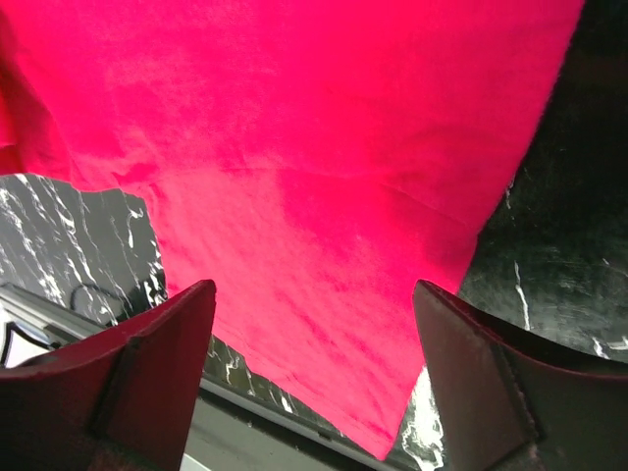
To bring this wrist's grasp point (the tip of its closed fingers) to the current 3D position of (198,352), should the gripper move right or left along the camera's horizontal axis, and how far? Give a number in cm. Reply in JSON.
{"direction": "left", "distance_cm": 3.8}

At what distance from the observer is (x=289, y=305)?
22.4cm

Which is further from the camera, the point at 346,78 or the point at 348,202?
the point at 348,202

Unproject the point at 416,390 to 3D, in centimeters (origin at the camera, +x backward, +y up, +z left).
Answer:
(-20.0, -7.8, -5.1)

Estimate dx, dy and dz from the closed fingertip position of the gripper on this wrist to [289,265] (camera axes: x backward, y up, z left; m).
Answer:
(-0.060, 0.005, 0.013)

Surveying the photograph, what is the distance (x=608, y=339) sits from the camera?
0.135 meters

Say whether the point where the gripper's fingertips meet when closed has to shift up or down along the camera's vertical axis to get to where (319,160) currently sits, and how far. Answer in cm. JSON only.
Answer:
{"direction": "up", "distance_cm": 5.4}

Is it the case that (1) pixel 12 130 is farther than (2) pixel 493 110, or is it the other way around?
(1) pixel 12 130

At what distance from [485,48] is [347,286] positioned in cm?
11.7

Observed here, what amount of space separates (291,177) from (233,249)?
72 mm

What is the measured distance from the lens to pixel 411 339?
0.604 feet

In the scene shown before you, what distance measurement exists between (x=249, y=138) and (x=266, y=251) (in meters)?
0.063

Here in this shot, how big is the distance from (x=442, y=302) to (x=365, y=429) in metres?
0.148

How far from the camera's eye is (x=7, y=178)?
0.399 metres

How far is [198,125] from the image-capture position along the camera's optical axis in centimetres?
19.9

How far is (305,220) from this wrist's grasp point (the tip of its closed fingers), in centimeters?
4.9

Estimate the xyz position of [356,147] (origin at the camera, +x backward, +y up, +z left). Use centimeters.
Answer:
(-15.6, 3.7, -1.6)

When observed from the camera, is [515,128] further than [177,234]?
No

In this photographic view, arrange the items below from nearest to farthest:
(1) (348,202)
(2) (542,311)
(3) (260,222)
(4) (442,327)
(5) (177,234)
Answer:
(4) (442,327)
(2) (542,311)
(1) (348,202)
(3) (260,222)
(5) (177,234)

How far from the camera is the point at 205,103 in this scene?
19.0 centimetres

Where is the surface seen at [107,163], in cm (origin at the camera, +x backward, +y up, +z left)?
(-25.2, 5.0, 13.9)

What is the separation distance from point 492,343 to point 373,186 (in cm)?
8.9

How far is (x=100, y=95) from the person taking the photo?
9.32 inches

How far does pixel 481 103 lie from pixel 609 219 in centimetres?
5.4

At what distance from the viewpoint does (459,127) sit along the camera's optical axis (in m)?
0.131

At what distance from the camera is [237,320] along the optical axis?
0.857 feet

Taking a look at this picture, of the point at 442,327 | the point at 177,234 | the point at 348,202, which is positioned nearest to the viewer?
the point at 442,327
